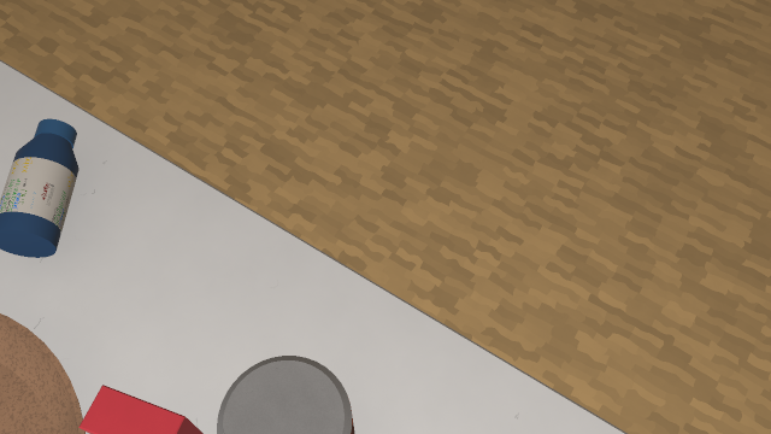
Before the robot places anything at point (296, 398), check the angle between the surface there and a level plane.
0°

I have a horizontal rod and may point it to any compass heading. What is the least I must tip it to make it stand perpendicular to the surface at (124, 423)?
90°

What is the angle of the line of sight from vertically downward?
29°

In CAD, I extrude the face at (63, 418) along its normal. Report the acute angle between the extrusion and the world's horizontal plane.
53°

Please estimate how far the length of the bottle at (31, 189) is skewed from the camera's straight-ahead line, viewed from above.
0°

